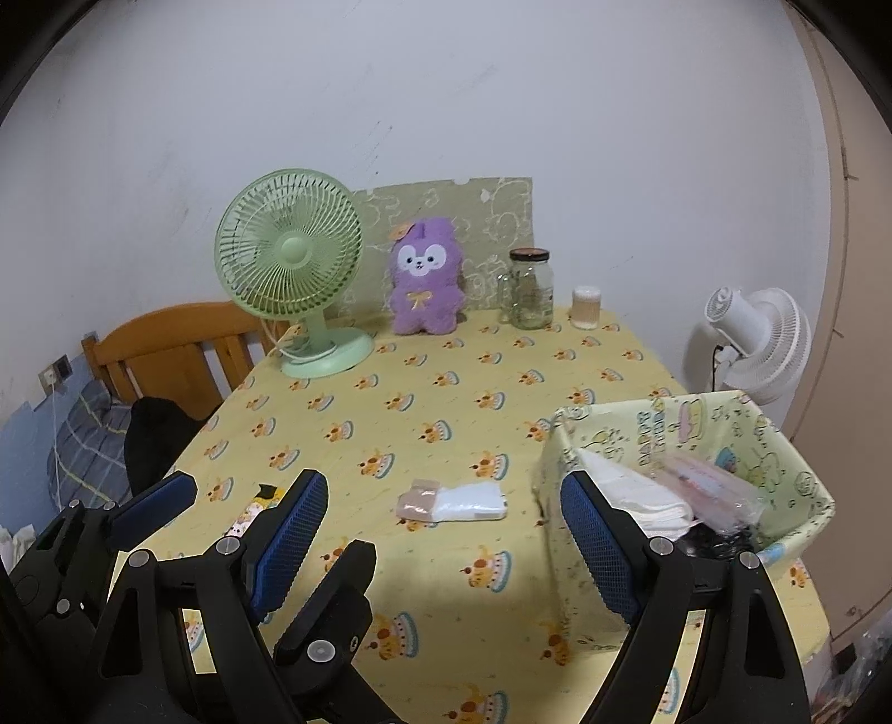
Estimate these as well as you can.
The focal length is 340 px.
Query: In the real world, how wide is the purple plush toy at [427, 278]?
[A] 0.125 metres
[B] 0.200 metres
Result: A
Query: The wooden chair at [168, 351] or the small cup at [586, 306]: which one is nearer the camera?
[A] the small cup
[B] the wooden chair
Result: A
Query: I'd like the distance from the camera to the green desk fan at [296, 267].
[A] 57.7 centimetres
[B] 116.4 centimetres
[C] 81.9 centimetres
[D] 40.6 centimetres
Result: D
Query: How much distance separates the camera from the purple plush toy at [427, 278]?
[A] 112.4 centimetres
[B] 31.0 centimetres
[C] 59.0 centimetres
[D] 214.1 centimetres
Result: C
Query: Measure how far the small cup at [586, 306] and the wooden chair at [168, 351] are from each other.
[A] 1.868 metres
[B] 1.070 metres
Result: B
